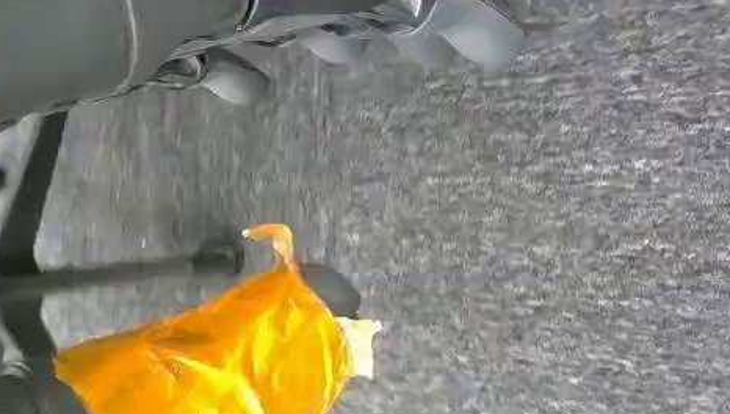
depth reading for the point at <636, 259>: 0.587 m
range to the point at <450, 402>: 0.683 m
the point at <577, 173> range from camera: 0.614 m
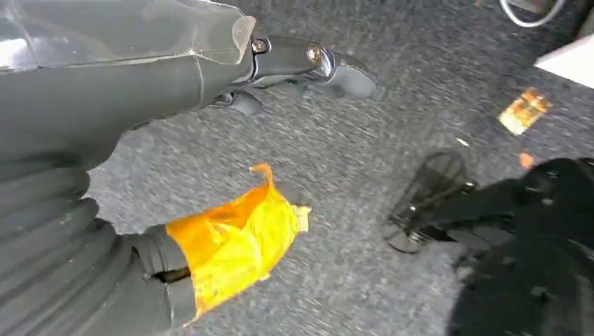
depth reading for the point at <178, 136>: 0.737 m
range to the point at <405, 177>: 0.658 m
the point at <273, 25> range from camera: 0.660 m
